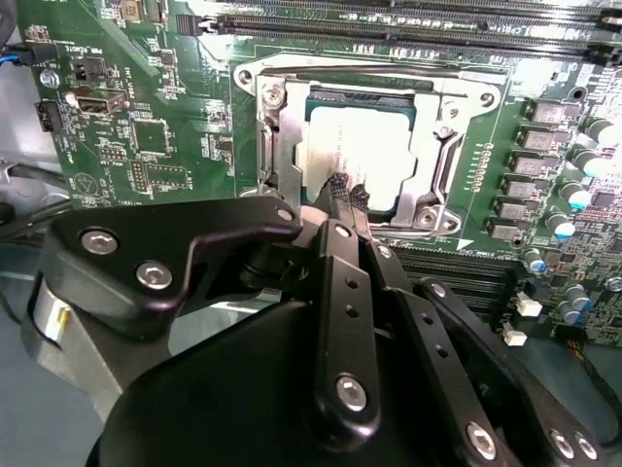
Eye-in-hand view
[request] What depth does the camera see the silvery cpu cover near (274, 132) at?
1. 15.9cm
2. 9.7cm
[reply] 1.
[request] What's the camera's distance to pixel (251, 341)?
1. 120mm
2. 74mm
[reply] 2.
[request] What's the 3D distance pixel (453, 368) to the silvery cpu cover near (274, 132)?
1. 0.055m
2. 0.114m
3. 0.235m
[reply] 2.
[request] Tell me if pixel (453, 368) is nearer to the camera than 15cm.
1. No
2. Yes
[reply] 2.
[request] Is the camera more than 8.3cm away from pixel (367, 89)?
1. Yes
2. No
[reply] 1.
